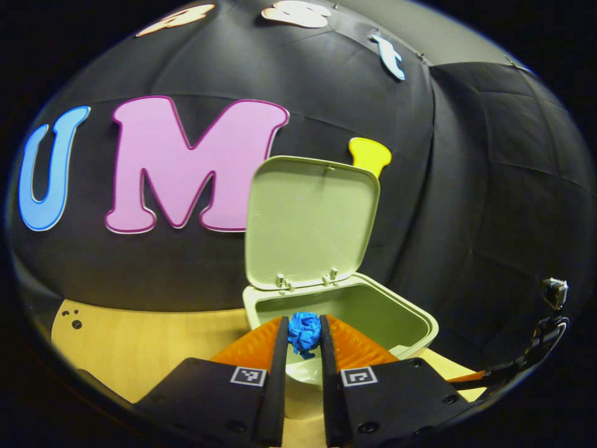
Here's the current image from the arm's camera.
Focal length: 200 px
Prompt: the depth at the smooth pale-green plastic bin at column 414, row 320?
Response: That's 8.1 in.

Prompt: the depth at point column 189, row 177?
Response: That's 12.8 in.

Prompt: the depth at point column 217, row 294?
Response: That's 17.5 in.

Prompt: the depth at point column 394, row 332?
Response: That's 9.3 in.

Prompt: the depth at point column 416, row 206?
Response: That's 26.1 in.

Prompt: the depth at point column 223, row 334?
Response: That's 16.6 in.

